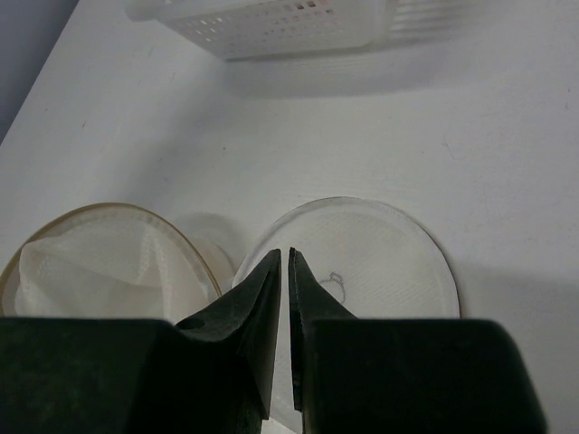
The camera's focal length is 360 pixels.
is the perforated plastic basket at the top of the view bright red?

No, the perforated basket at the top is white.

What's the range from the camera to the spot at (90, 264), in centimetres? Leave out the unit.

29.0

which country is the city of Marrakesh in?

Morocco

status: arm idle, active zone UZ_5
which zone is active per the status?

The active zone is UZ_5.

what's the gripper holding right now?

Nothing can be seen held between the gripper's black fingers.

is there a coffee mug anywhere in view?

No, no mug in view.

